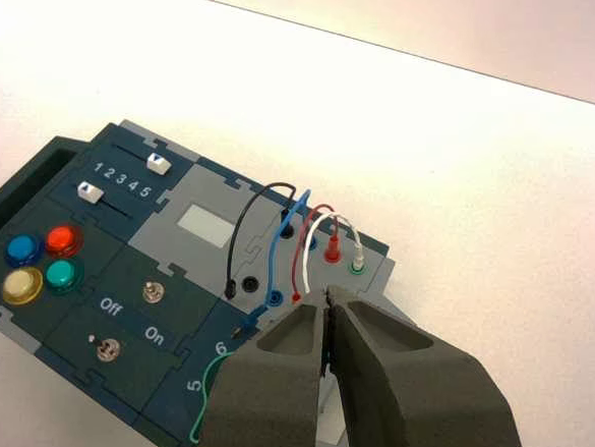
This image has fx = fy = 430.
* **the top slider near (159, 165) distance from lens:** 40.3 cm.
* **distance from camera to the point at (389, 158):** 52.0 cm.
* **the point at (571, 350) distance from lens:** 40.0 cm.
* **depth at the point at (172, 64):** 61.5 cm.
